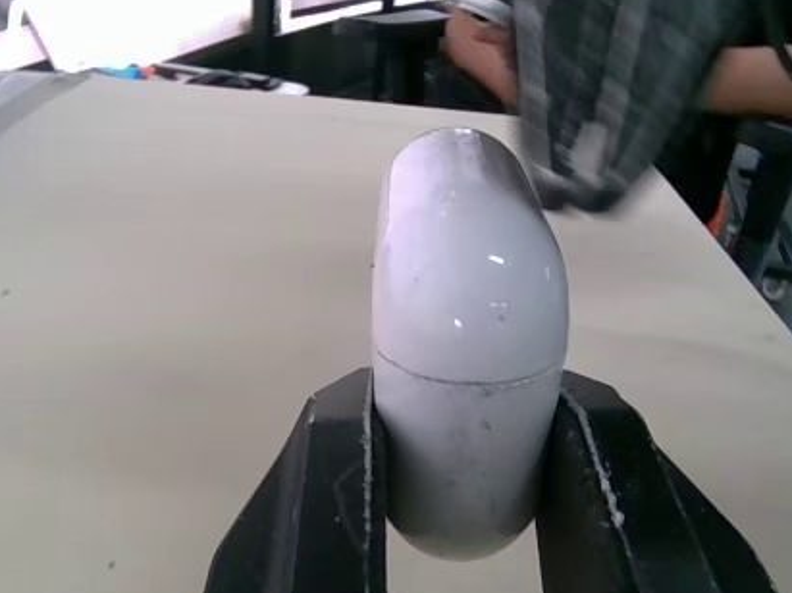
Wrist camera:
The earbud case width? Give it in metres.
0.020 metres
